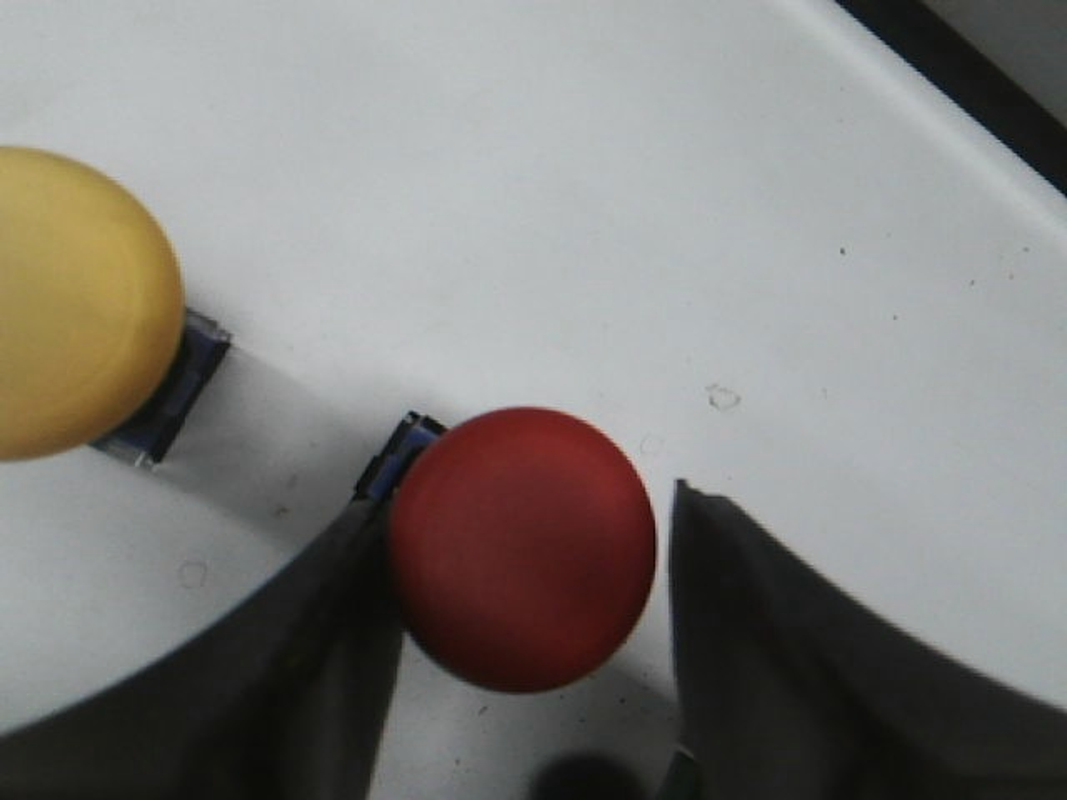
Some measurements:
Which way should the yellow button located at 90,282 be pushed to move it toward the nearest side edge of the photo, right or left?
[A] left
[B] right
[A]
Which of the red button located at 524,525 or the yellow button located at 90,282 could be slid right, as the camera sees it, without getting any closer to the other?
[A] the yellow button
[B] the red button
[B]
